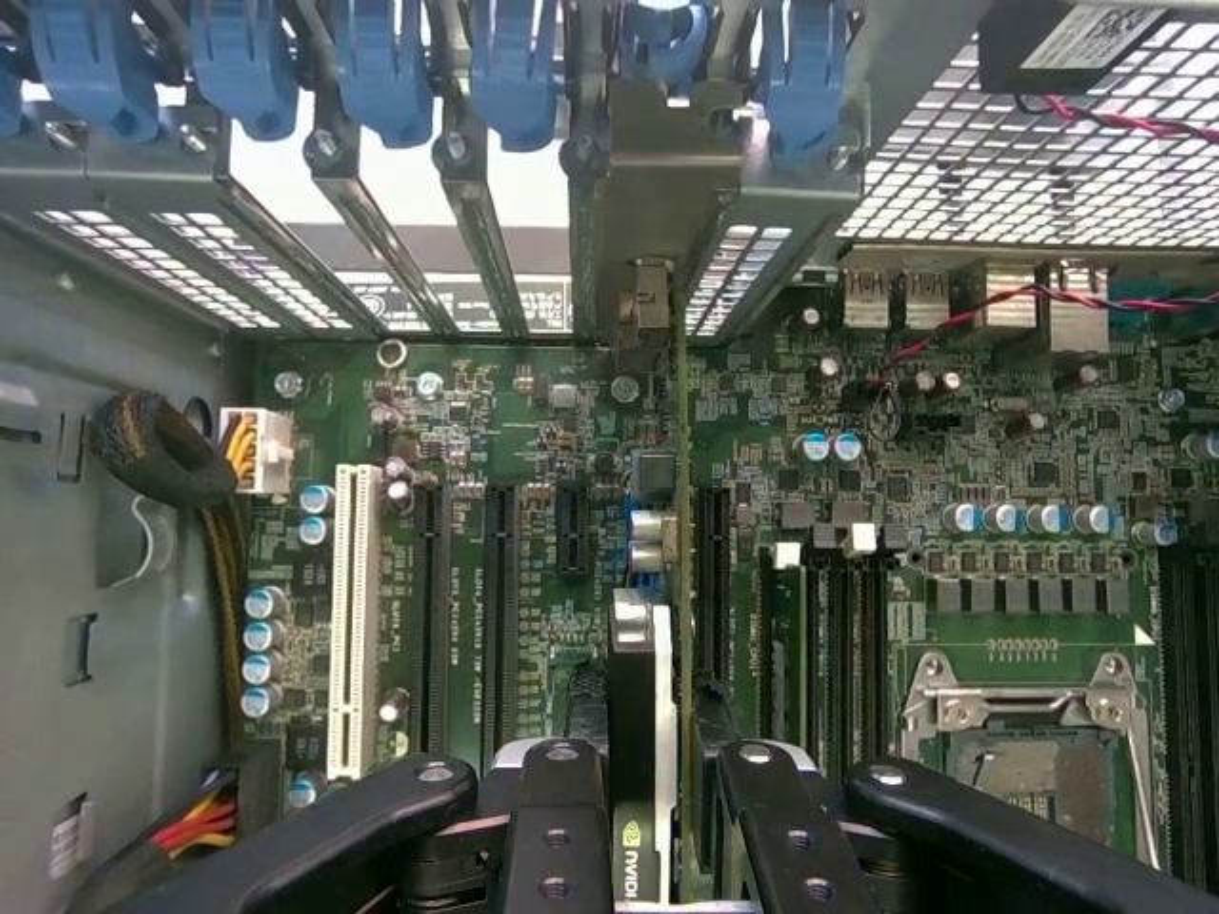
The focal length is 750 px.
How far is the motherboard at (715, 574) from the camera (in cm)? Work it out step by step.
Real size: about 28.2 cm
Opposite edges: (254, 555), (1194, 594)
Size in the image = sqrt((1194 - 254)^2 + (594 - 555)^2) = 941 px
Distance from the camera = focal length * real size / size in the image = 750 * 28.2 / 941 = 22.5 cm
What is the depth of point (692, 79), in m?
0.115
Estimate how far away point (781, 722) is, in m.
0.216
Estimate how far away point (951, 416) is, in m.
0.217
